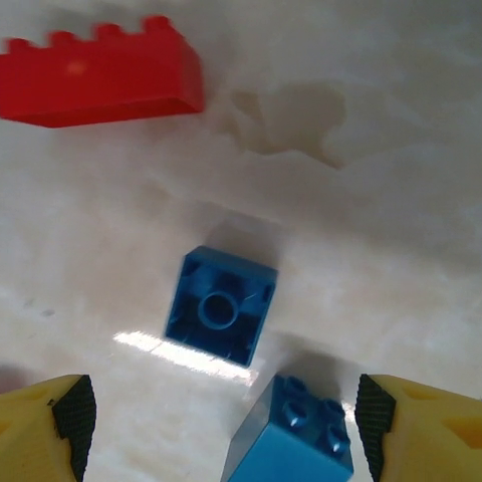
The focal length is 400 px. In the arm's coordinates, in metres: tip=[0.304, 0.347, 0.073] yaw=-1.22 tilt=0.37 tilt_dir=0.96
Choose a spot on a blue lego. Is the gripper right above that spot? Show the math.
Blue lego: at (225, 290)
Going straight down, the gripper lands at: (251, 332)
Offset right in the picture ~ -0.009 m
Offset up in the picture ~ 0.014 m
Picture right, in the arm's axes = (cos(yaw), sin(yaw)) = (cos(-1.22), sin(-1.22)) = (0.344, -0.939)
Picture up, in the arm's axes = (-sin(yaw), cos(yaw)) = (0.939, 0.344)
Move = offset right * picture right + offset up * picture up = -0.009 * (0.344, -0.939) + 0.014 * (0.939, 0.344) = (0.010, 0.013) m
New position = tip + move = (0.304, 0.347) + (0.010, 0.013) = (0.314, 0.360) m
Distance to move = sqrt(0.010**2 + 0.013**2) = 0.016 m
Lined up (within 0.02 m)? 0.016 < 0.02, so yes
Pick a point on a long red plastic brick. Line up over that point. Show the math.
Long red plastic brick: at (117, 75)
Going straight down, the gripper lands at: (251, 332)
Offset right in the picture ~ -0.038 m
Offset up in the picture ~ 0.081 m
Picture right, in the arm's axes = (cos(yaw), sin(yaw)) = (cos(-1.22), sin(-1.22)) = (0.344, -0.939)
Picture up, in the arm's axes = (-sin(yaw), cos(yaw)) = (0.939, 0.344)
Move = offset right * picture right + offset up * picture up = -0.038 * (0.344, -0.939) + 0.081 * (0.939, 0.344) = (0.063, 0.064) m
New position = tip + move = (0.304, 0.347) + (0.063, 0.064) = (0.367, 0.411) m
Distance to move = sqrt(0.063**2 + 0.064**2) = 0.090 m
Lined up to begin with (within 0.02 m)? 0.090 >= 0.02, so no
